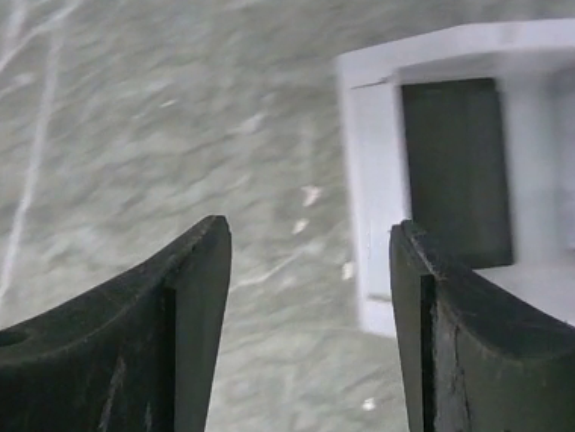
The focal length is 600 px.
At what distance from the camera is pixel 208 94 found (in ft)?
0.92

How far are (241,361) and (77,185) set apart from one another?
11.3cm

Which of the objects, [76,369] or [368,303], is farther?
[368,303]

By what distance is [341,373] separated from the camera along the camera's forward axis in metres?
0.30

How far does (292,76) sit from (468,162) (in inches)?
3.71

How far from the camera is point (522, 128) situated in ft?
0.92

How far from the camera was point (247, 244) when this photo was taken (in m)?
0.29

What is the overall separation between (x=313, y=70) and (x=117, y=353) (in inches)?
8.69

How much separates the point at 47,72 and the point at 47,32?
18mm

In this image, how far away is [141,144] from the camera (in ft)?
0.93

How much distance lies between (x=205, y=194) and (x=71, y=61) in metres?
0.09

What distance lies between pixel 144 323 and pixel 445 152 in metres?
0.22

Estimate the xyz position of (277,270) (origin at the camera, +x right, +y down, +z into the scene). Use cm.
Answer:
(-0.4, 2.6, 29.0)

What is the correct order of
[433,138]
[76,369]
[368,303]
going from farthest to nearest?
[433,138]
[368,303]
[76,369]

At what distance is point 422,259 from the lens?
0.362 ft

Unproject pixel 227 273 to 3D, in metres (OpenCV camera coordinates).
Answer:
(-0.015, 0.015, 0.159)

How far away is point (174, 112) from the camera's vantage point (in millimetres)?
280

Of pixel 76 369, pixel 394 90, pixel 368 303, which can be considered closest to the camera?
pixel 76 369

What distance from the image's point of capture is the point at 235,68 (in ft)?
0.91

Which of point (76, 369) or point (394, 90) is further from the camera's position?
point (394, 90)

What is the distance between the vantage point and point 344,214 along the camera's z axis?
287mm

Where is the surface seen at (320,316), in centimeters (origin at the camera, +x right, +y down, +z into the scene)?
(1.6, 4.8, 29.3)

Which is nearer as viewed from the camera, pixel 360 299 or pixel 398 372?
pixel 360 299
